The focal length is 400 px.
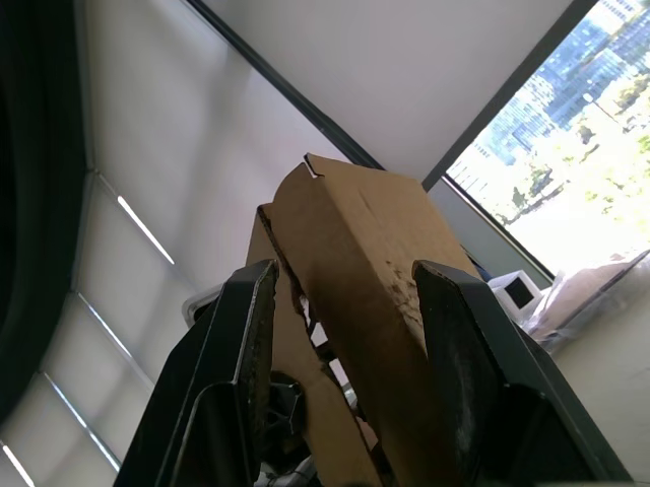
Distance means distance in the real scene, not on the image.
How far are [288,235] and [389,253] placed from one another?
1.11 inches

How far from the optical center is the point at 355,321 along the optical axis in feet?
0.339

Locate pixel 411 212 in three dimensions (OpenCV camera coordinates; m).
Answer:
(0.030, -0.011, 0.139)

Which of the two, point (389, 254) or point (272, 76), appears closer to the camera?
point (389, 254)

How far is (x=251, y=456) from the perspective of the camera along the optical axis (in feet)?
0.217

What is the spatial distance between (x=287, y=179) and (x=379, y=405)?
0.210 feet

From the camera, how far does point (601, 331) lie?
1.381ft

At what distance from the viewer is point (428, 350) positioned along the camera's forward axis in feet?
0.275

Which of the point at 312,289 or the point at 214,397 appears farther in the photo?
the point at 312,289

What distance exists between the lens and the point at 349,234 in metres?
0.102

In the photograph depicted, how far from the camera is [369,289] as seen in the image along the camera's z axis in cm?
10.2

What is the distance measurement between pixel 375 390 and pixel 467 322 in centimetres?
3.7

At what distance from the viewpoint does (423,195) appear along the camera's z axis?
16.5cm

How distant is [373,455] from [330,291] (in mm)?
44

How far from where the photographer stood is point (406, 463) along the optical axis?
0.294ft

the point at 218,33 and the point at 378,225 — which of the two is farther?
the point at 218,33

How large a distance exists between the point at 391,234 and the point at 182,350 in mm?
67

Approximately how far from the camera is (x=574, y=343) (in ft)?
1.466

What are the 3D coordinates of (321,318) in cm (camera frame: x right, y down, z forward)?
(-0.1, 2.1, 11.0)

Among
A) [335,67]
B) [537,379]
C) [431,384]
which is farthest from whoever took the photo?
[335,67]

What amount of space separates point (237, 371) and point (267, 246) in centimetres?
6.6

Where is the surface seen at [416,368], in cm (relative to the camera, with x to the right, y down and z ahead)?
(2.0, 2.8, 8.8)

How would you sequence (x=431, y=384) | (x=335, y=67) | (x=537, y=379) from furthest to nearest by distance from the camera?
(x=335, y=67) → (x=431, y=384) → (x=537, y=379)
